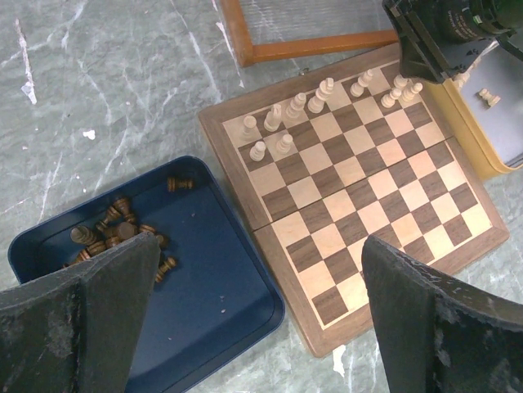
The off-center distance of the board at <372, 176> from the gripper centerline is 12 cm right.
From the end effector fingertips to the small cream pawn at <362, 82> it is 32 cm.
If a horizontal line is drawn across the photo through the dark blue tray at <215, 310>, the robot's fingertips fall above it.
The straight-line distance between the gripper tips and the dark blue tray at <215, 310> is 24 cm.
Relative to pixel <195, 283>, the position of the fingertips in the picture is higher.
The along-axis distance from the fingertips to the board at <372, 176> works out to 20 cm.
